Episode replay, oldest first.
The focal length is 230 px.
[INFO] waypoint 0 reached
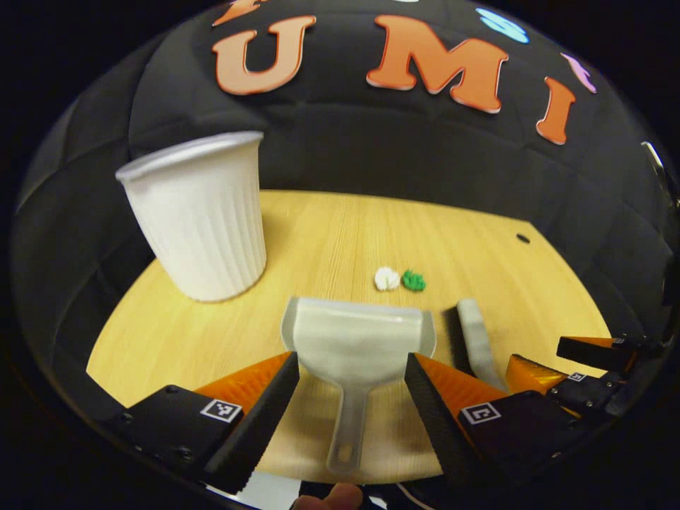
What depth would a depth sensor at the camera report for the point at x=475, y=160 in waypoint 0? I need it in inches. 17.4
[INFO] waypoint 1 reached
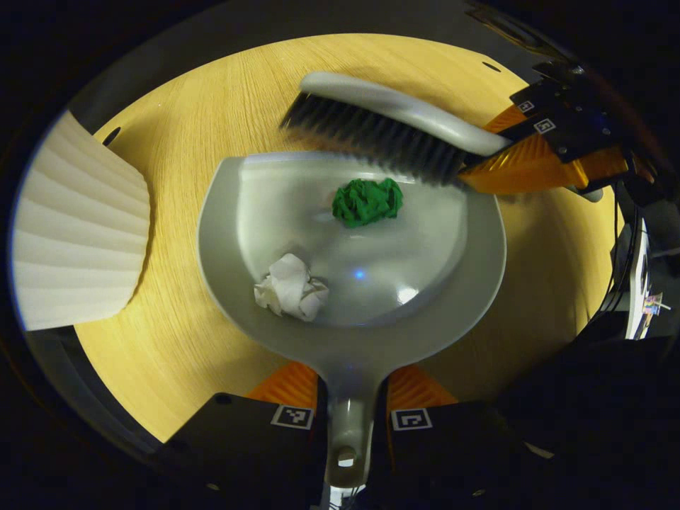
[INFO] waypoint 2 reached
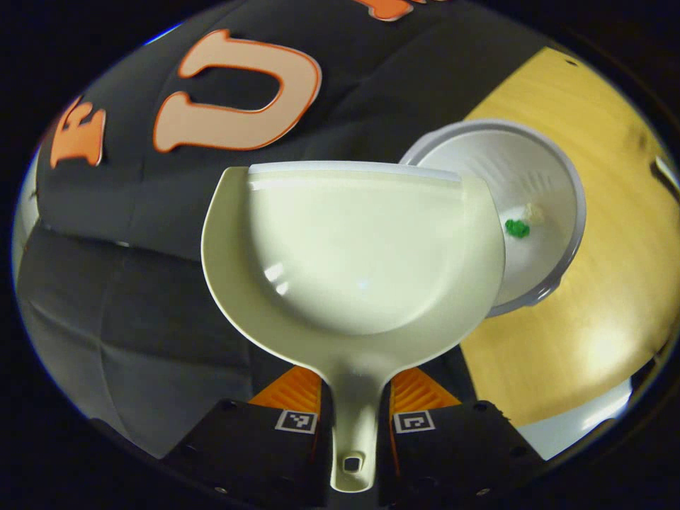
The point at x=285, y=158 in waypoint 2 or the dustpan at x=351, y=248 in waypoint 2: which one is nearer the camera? dustpan at x=351, y=248 in waypoint 2
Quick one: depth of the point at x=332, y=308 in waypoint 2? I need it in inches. 5.6
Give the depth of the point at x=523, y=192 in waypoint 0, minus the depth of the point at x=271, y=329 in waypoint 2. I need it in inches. 13.8
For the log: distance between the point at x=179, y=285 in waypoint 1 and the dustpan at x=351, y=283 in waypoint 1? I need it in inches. 5.1
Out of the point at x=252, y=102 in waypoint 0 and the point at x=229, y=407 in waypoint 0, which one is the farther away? point at x=252, y=102 in waypoint 0
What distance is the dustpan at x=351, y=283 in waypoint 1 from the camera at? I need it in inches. 5.7
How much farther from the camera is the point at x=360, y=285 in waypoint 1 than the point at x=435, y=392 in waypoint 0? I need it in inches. 2.3
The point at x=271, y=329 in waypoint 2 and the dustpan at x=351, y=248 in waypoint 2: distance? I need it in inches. 3.0
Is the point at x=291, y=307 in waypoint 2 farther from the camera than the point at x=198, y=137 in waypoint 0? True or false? False
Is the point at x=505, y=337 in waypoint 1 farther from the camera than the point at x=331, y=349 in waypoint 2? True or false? True
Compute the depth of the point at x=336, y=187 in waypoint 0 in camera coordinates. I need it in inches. 21.6
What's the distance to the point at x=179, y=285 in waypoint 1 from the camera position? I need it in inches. 5.5
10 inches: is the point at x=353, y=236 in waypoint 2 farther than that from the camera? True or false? False
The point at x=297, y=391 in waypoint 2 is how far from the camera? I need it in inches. 3.5
